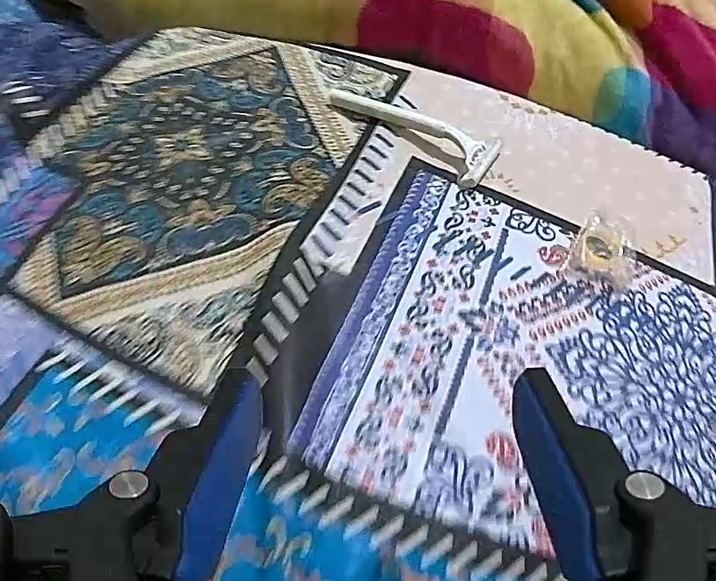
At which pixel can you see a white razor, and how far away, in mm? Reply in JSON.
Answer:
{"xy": [418, 118], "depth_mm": 289}

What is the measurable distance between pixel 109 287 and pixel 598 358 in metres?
0.23

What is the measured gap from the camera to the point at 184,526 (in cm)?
7.5

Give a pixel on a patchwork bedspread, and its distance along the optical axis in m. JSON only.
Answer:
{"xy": [142, 172], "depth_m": 0.265}

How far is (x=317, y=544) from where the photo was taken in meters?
0.18

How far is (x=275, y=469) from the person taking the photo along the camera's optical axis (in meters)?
0.19

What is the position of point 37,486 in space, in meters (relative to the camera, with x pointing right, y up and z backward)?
(-0.126, -0.079, -0.175)

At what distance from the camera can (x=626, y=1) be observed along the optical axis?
35.4 cm

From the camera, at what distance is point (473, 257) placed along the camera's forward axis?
10.06 inches

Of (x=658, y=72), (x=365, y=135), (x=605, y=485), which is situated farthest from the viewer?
(x=658, y=72)

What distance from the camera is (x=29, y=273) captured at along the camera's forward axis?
0.23 m

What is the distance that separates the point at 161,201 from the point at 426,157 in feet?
0.47

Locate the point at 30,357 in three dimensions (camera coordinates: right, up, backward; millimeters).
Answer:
(-143, -32, -203)

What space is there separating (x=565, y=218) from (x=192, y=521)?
0.25 metres

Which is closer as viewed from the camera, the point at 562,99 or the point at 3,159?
the point at 3,159

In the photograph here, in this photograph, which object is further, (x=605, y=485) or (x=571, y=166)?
(x=571, y=166)

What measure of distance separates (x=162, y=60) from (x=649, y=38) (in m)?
0.37

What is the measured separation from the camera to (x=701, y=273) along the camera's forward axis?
0.878 ft

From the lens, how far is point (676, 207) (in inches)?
11.58

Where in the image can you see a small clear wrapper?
[603,248]
